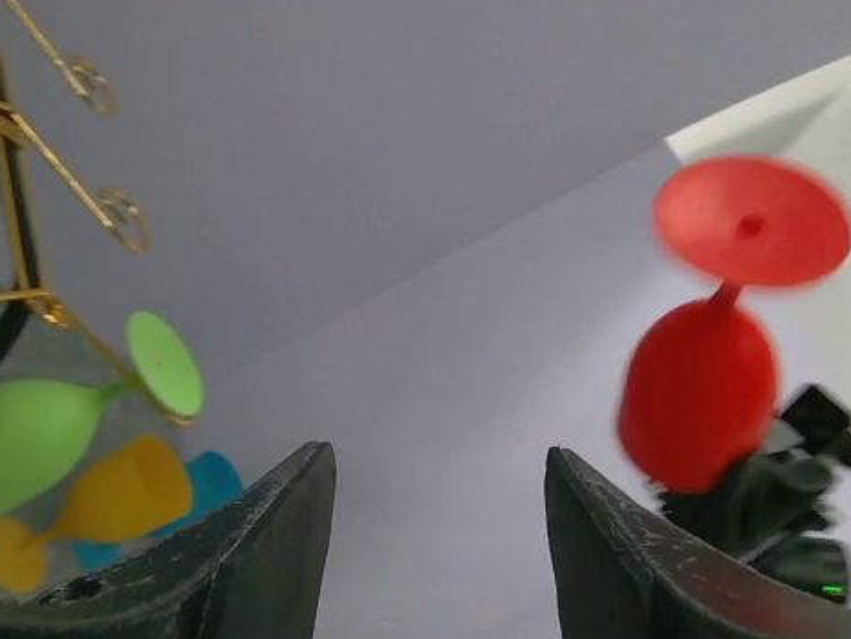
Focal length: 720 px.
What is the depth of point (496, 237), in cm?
111.6
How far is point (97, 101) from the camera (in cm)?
70.9
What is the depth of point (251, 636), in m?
0.087
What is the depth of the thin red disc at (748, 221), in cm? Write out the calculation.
Physical size ≈ 7.0 cm
Edge pixels: (656, 221), (850, 221)
Size in the image = 850 − 656 = 194 px
Distance = focal length × physical size / size in the image = 720 × 7.0 / 194 = 26.0 cm
